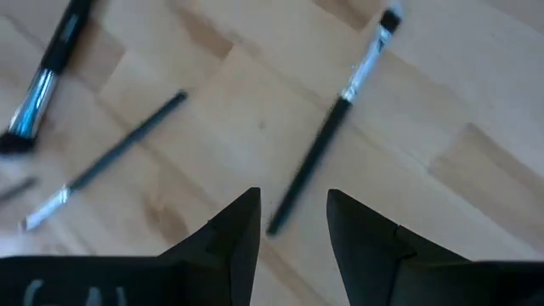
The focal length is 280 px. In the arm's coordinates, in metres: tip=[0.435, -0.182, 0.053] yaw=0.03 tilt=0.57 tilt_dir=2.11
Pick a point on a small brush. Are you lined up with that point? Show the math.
Small brush: pixel (18, 139)
Going straight down, the gripper lands at: (315, 201)
Error right in the image ≈ -0.201 m
Error up in the image ≈ 0.041 m
Image right, in the arm's axes = (cos(yaw), sin(yaw)) = (cos(0.03), sin(0.03)) = (1.000, 0.030)
Image up, in the arm's axes = (-sin(yaw), cos(yaw)) = (-0.030, 1.000)
Move = error right × image right + error up × image up = -0.201 × (1.000, 0.030) + 0.041 × (-0.030, 1.000) = (-0.202, 0.035) m
Goal = tip + move = (0.435, -0.182) + (-0.202, 0.035) = (0.233, -0.147) m
Distance to move = √((-0.202)² + 0.035²) = 0.205 m
Lined up (within 0.02 m)? 0.205 ≥ 0.02, so no
